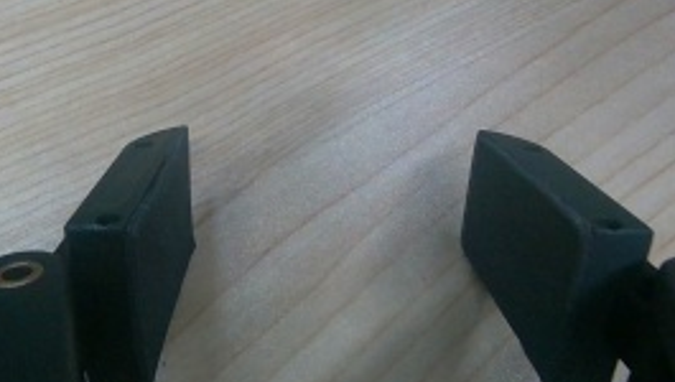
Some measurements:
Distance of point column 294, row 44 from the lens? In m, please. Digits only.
0.131
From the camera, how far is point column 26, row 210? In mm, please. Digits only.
107
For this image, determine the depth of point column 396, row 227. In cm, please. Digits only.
11.4
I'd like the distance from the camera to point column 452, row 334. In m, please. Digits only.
0.106
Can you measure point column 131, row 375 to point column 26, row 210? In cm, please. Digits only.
5.5
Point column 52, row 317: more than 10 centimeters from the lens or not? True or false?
False.
